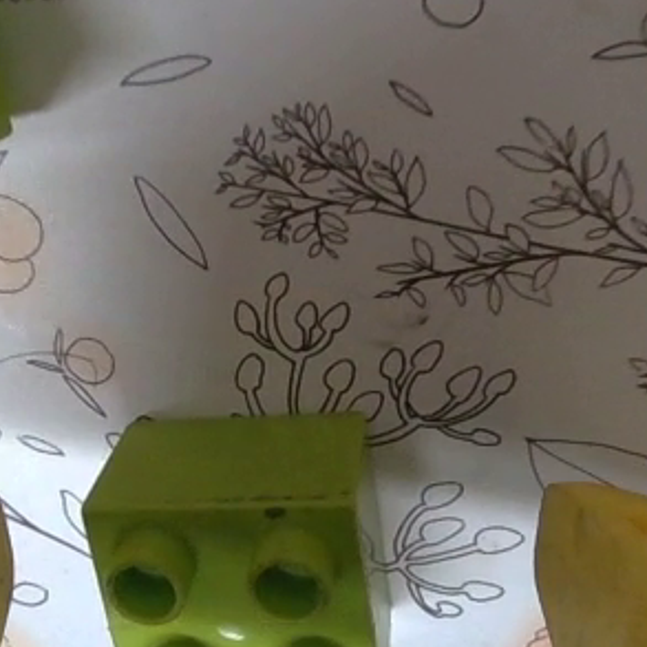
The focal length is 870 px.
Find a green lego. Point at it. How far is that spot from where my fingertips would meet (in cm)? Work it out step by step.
Where the fingertips would meet: pixel (273, 526), depth ≈ 9.3 cm
Green lego: pixel (244, 597), depth ≈ 9.7 cm
Forward = object depth - fingertip depth = 9.7 - 9.3 = 0.4 cm
Right of the fingertips ≈ -0.3 cm
Down from the fingertips ≈ 0.9 cm
Straight-line distance = √(forward² + right² + down²) = √(0.4² + (-0.3)² + 0.9²) = 1.0 cm
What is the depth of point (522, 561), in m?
0.11
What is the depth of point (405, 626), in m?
0.12
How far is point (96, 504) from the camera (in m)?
0.10
